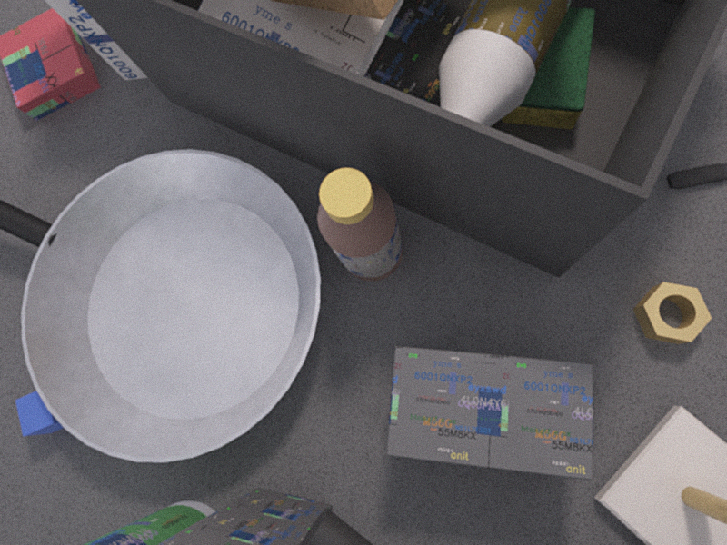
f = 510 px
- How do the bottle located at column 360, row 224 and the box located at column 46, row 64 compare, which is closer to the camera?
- The bottle
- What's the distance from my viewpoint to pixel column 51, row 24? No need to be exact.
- Approx. 19 inches
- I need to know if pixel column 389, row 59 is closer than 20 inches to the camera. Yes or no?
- Yes
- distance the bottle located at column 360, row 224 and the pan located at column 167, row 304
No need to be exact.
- Approx. 8 inches
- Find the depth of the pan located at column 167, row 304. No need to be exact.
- Approx. 17 inches
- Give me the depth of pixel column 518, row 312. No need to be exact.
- Approx. 15 inches
